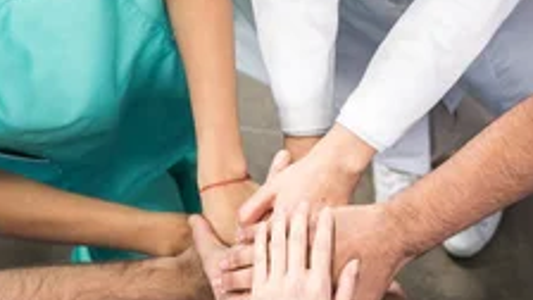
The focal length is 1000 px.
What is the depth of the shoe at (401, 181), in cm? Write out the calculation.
Opposite edges: (371, 182), (494, 236)
Real size across the line of sight: about 30.9 cm
Apparent size = sqrt((494 - 371)^2 + (236 - 182)^2) = 134 px
Distance = focal length * real size / apparent size = 1000 * 30.9 / 134 = 230.6 cm
